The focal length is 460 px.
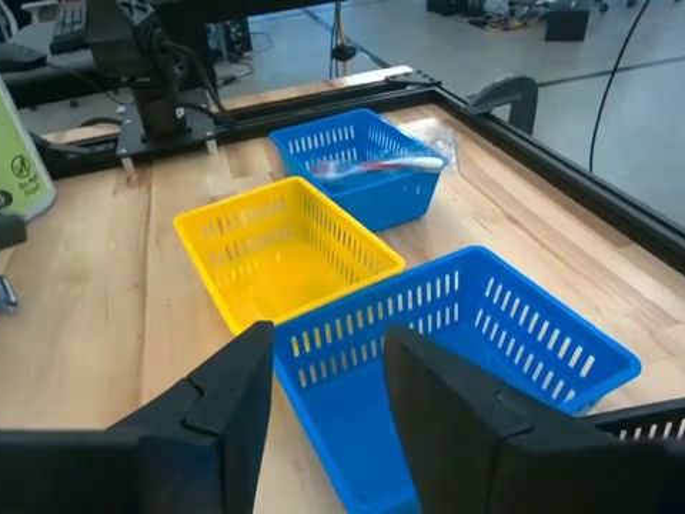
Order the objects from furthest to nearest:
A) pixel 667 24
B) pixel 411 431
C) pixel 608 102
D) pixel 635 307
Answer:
pixel 667 24 > pixel 608 102 > pixel 635 307 > pixel 411 431

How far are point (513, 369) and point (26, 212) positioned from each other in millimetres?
484

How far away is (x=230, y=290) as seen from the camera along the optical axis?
0.361 meters

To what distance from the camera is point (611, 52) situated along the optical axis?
3.412 metres

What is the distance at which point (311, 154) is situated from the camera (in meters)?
0.491

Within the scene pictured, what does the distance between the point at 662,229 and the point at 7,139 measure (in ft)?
1.916

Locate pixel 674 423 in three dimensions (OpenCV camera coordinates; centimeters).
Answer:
(14.5, 7.3, 21.8)

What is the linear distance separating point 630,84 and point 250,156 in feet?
10.184

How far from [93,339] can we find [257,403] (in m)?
0.302

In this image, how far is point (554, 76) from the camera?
313.1 cm

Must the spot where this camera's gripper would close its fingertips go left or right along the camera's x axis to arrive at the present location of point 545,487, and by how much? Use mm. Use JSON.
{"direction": "right", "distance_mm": 23}

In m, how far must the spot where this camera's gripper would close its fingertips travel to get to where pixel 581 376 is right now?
0.192

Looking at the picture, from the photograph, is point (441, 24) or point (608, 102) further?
point (441, 24)

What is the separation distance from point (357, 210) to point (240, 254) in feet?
0.341

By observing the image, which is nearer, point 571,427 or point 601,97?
point 571,427

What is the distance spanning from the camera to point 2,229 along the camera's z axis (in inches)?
11.20

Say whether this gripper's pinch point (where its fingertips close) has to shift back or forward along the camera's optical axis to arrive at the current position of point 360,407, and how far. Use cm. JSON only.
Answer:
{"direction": "forward", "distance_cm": 16.4}

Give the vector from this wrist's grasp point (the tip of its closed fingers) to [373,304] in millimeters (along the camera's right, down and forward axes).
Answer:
(19, 10, 172)

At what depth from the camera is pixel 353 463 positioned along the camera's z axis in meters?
0.248

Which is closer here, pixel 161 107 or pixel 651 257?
pixel 651 257

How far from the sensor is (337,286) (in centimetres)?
35.4

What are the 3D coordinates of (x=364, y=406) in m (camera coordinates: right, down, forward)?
(0.012, 0.088, 0.275)

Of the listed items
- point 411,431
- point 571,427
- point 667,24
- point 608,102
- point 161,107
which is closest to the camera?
point 571,427

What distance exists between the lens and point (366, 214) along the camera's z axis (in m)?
0.392

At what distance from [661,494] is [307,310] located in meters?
0.228

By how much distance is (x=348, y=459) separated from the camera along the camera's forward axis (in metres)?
0.250

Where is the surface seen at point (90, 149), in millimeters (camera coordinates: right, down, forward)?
(-315, -135, 549)
